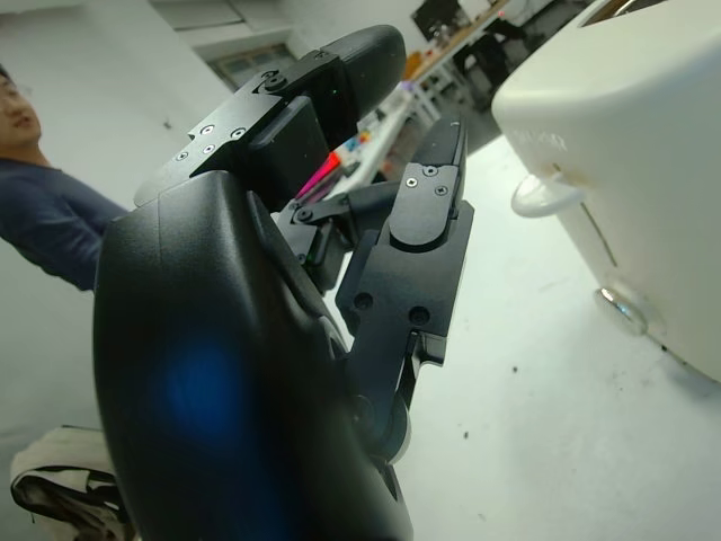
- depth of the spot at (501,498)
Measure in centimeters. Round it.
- 21 cm
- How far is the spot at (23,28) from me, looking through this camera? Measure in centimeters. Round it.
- 191 cm
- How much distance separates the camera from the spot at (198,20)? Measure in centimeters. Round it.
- 312 cm
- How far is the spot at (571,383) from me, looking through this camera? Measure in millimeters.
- 227 mm
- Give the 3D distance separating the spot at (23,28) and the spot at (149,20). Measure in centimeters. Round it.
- 92 cm
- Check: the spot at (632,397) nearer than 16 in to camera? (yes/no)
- Yes
